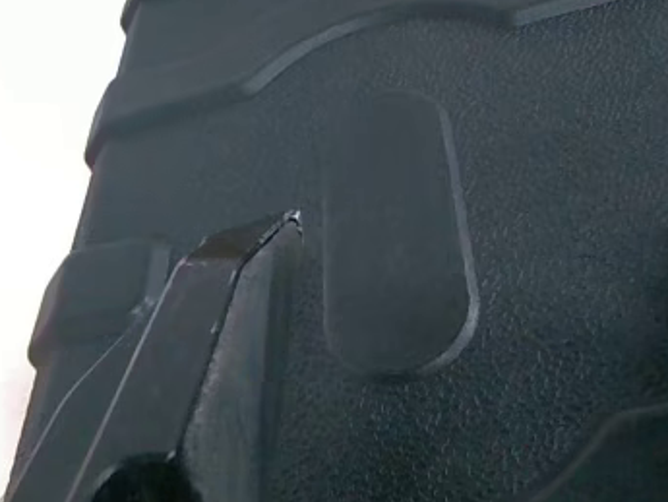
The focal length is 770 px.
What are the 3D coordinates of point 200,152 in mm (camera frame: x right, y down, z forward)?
(-24, -18, 141)

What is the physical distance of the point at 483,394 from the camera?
0.093 metres

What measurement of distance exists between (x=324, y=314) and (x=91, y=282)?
0.137 ft

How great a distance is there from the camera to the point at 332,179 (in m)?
0.123

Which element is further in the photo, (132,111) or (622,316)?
(132,111)

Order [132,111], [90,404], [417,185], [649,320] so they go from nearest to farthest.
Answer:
[90,404] → [649,320] → [417,185] → [132,111]

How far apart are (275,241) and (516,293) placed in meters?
0.032

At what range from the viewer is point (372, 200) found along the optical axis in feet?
0.383

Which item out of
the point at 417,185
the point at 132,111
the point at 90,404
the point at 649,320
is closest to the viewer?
the point at 90,404

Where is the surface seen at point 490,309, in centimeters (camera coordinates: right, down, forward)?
(2.0, 0.8, 9.9)

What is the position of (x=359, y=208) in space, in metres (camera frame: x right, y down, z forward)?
(0.004, -0.006, 0.117)

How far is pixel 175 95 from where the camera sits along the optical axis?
5.95 inches

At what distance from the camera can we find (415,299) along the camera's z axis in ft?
0.341

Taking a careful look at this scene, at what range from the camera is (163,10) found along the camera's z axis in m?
0.186

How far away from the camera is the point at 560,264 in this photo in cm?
10.0

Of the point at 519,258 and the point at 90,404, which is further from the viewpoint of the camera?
the point at 519,258

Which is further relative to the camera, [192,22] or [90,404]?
[192,22]

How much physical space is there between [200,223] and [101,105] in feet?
0.157

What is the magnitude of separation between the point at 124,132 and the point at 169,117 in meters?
0.010

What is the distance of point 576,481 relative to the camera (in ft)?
0.275

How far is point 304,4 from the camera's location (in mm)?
156

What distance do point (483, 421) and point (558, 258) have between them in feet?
0.080

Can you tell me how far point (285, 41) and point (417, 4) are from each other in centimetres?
2.6
